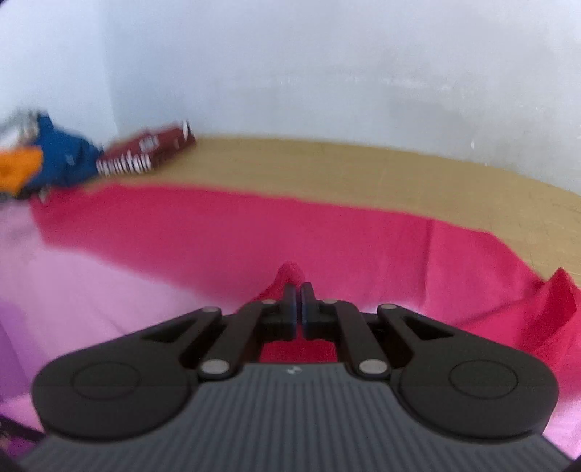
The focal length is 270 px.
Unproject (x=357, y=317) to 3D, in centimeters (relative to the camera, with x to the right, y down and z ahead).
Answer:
(2.1, 2.3, 9.0)

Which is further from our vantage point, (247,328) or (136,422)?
(247,328)

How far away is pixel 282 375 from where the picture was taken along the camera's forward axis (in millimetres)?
58

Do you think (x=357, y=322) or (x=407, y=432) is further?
(x=357, y=322)

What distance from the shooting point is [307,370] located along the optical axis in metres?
0.060

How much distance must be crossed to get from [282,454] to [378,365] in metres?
0.034

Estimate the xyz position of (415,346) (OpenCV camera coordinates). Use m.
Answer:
(0.033, 0.026, 0.066)

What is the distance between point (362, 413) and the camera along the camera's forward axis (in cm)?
4.6

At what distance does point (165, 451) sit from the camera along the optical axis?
0.111 ft

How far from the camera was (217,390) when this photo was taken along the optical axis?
0.052m

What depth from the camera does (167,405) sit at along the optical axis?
0.045 m

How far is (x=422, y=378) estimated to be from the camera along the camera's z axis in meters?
0.053

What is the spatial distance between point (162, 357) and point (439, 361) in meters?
0.072

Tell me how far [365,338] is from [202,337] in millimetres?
49

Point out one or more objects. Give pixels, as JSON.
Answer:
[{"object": "red band", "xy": [218, 232]}]

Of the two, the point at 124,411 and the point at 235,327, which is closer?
the point at 124,411

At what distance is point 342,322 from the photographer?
0.086 metres
